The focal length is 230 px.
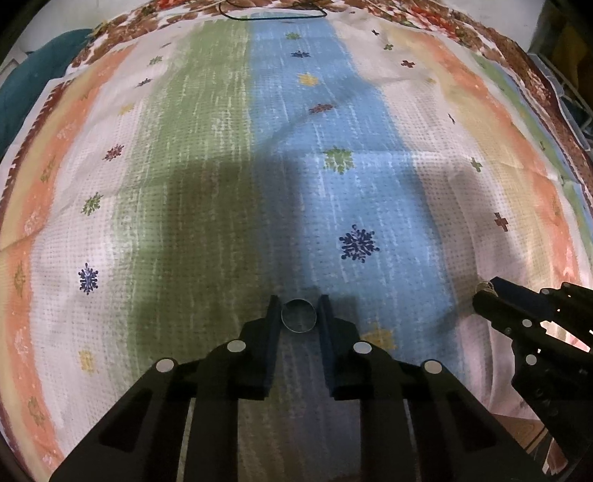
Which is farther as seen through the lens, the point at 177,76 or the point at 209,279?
the point at 177,76

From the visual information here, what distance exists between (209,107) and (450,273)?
0.731 ft

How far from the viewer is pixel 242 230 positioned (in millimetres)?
131

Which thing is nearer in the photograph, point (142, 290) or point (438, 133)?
point (142, 290)

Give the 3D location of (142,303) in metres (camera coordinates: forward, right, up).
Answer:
(0.111, -0.090, -0.035)

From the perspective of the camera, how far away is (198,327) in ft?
0.36

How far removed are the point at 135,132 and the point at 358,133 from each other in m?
0.19

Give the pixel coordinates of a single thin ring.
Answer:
(298, 316)

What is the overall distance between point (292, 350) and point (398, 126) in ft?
0.59

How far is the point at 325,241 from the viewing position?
0.431 feet

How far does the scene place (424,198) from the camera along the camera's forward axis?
0.470 ft

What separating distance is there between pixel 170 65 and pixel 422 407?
0.36 meters

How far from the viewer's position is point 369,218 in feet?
0.45

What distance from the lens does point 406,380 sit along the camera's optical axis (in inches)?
2.32

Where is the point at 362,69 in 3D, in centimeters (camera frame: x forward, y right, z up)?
(20.0, 7.2, 19.0)

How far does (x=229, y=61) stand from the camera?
0.19m

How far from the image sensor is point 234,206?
0.14 meters

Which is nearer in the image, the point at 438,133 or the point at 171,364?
the point at 171,364
